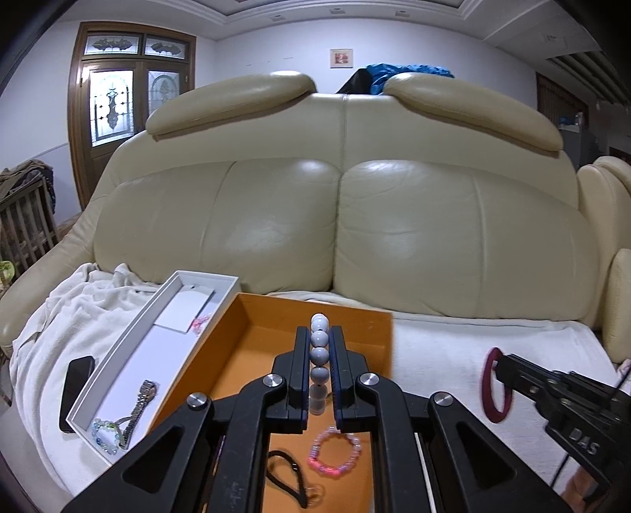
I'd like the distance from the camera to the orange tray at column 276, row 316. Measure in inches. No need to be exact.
12 in
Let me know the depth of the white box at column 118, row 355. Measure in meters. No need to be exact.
0.25 m
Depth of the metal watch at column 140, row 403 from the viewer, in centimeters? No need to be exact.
21 cm
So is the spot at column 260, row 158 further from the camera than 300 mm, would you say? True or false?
True
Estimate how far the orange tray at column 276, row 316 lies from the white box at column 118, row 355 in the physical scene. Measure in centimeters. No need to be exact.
25 cm
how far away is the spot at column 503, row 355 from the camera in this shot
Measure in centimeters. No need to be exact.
12 cm
